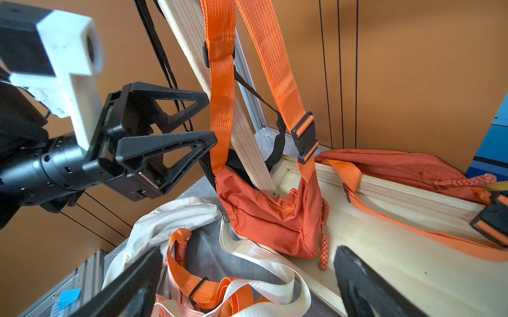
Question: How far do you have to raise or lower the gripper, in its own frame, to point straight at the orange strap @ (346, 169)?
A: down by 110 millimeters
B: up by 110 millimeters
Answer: A

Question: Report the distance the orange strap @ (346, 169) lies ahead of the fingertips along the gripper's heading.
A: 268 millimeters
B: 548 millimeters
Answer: A

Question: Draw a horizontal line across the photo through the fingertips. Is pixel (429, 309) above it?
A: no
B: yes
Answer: A

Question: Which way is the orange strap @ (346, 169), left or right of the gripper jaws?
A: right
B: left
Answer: A

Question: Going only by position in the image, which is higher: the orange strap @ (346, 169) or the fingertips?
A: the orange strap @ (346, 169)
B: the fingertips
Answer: A

